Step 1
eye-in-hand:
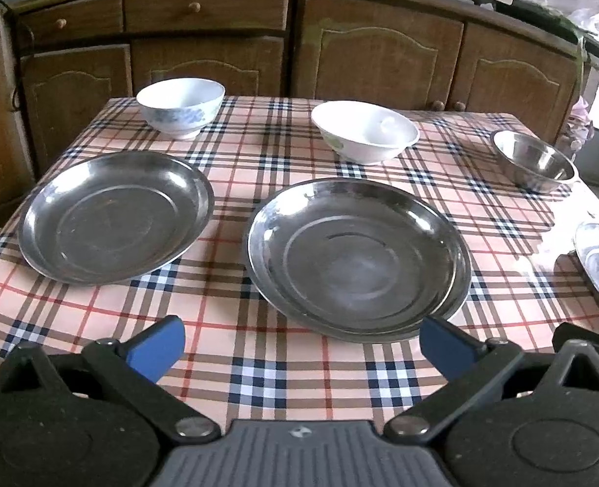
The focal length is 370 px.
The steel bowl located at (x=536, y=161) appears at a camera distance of 53.7 cm.
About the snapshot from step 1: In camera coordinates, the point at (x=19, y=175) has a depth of 86.4 cm.
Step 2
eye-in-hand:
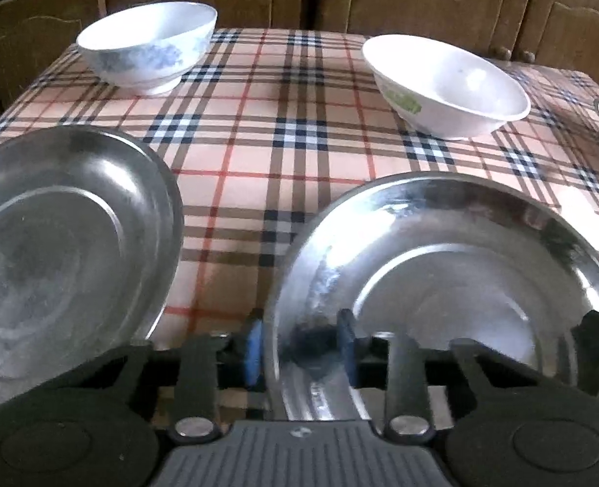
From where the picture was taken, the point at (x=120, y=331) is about 15.2 cm away.
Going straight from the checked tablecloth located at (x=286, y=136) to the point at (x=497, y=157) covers 18.2 cm.
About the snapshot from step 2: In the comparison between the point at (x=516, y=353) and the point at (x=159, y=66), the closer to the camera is the point at (x=516, y=353).
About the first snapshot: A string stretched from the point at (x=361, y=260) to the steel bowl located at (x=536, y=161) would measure 43.7 cm.
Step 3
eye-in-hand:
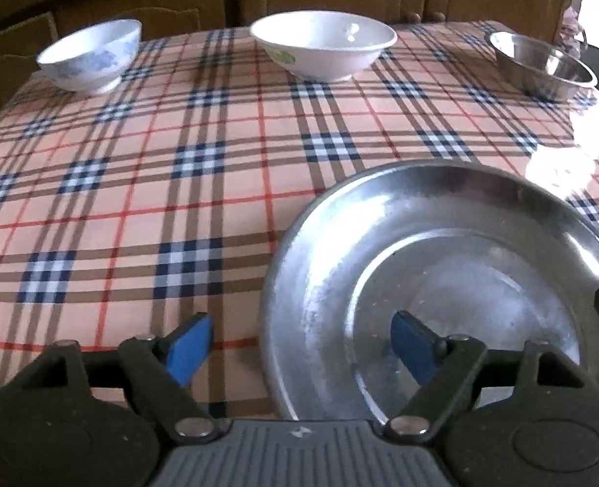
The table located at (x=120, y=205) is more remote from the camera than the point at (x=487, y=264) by 4.6 cm.
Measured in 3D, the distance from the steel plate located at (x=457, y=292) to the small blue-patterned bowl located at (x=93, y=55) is 37.7 cm.
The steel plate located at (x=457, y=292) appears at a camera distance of 17.9 cm.
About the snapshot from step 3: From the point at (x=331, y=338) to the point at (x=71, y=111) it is 36.8 cm.
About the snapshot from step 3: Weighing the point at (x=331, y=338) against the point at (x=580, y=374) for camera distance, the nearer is the point at (x=580, y=374).
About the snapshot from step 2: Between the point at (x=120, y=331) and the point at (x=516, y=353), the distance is 20.0 cm.
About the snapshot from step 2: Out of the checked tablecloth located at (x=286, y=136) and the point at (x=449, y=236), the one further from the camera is the checked tablecloth located at (x=286, y=136).
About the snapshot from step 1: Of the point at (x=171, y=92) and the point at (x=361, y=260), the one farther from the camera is the point at (x=171, y=92).
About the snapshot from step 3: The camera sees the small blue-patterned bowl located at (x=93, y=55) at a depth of 28.7 cm.
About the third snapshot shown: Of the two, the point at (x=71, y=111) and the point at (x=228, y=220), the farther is the point at (x=71, y=111).
